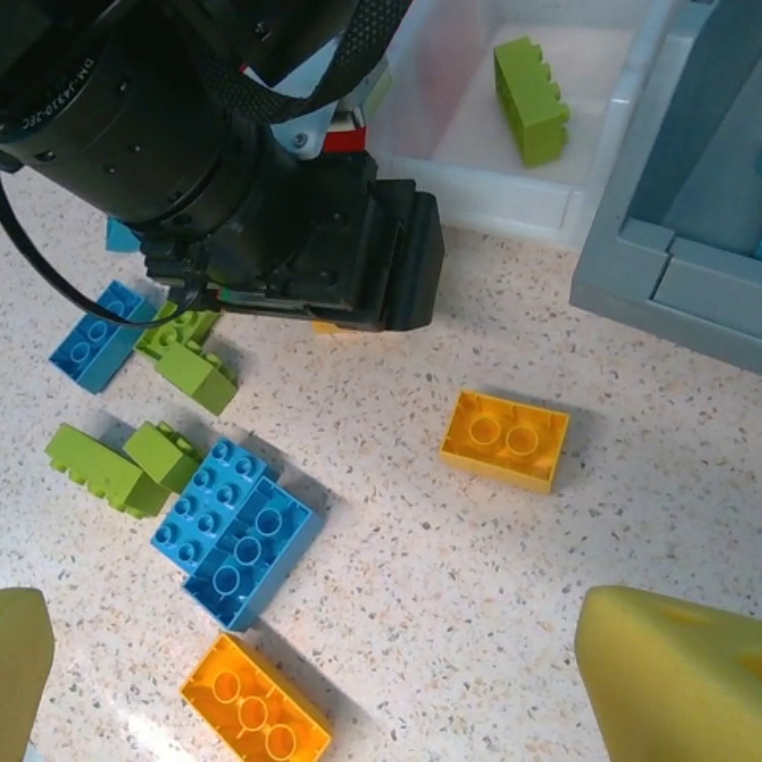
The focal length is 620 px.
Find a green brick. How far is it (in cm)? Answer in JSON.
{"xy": [531, 96], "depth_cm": 32.2}
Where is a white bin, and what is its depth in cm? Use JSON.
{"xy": [491, 175], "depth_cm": 29.5}
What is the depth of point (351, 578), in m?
0.284
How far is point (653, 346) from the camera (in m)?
0.282
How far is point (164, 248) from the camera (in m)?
0.210
